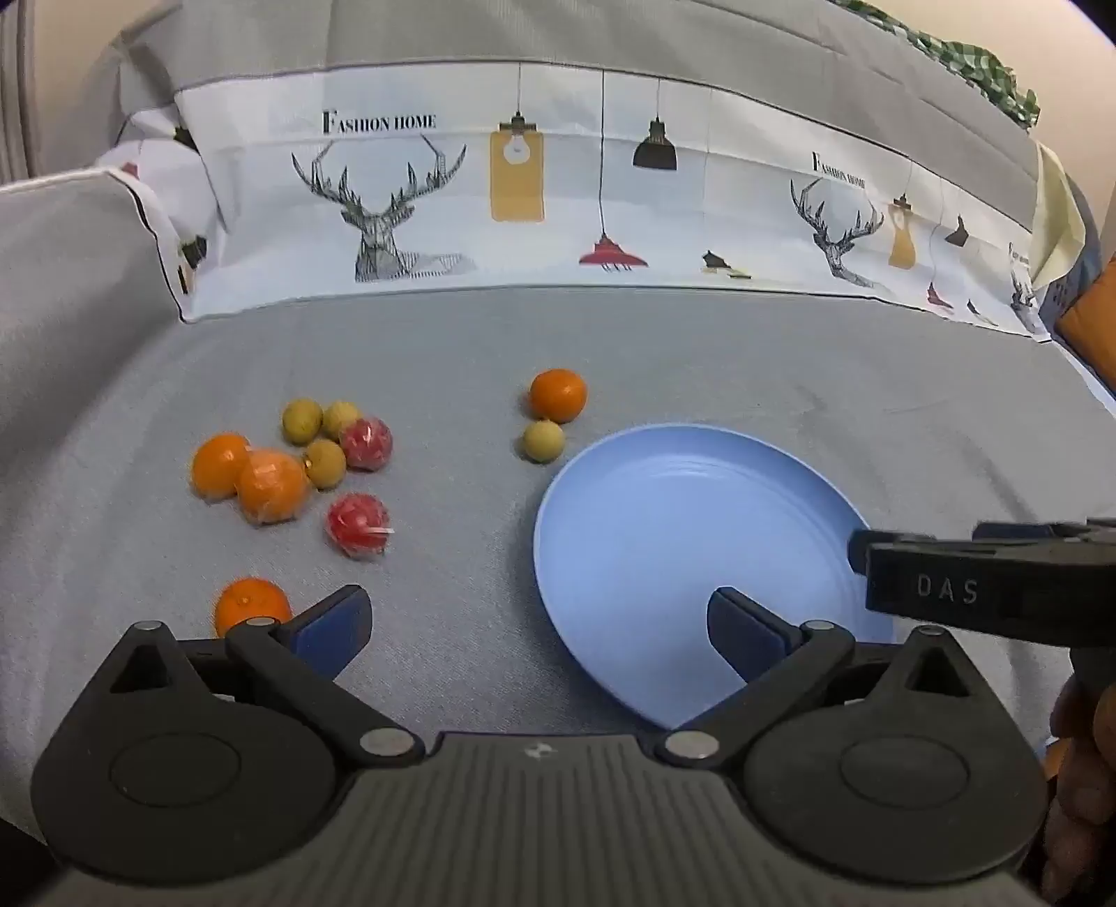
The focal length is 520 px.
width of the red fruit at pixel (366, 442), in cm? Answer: Approximately 3.1cm.
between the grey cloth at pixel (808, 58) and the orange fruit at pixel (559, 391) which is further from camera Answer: The grey cloth.
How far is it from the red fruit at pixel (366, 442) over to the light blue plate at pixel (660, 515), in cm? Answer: Approximately 17.2cm.
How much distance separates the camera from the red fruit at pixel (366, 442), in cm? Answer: Approximately 28.3cm.
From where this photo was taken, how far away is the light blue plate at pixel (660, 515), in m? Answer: Approximately 0.287m.
